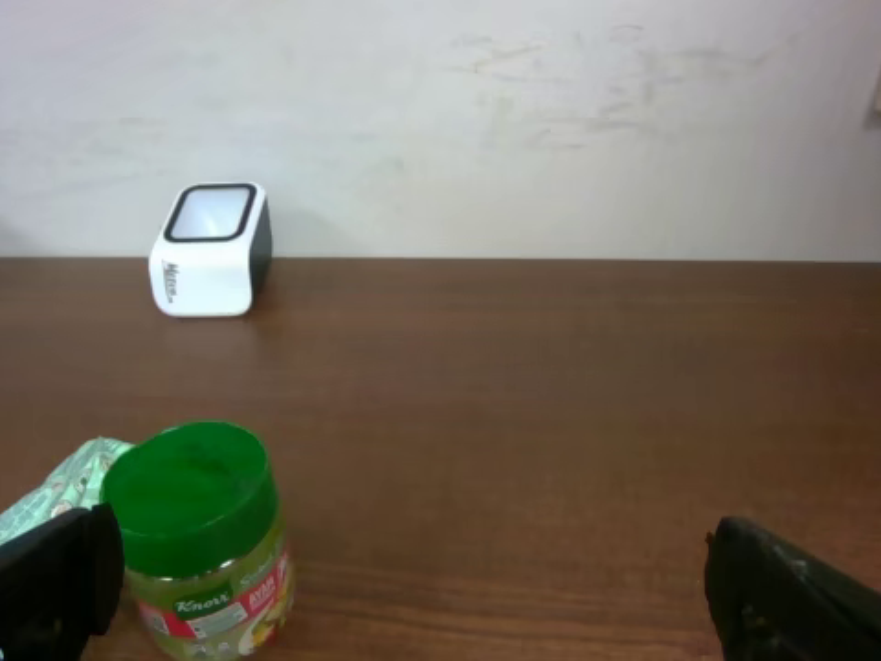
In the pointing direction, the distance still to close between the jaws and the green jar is 0.109m.
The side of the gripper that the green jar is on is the left.
